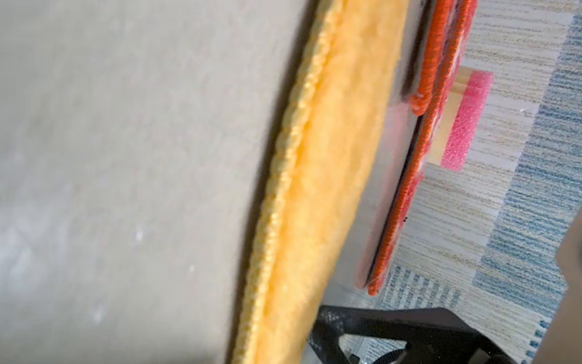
Pixel (x=314, y=268) has a depth from the camera of 0.124 metres.
From the lens, pixel (x=324, y=55) is about 0.083 metres away.
From where the picture was taken, pixel (x=184, y=314) is about 0.071 metres away.
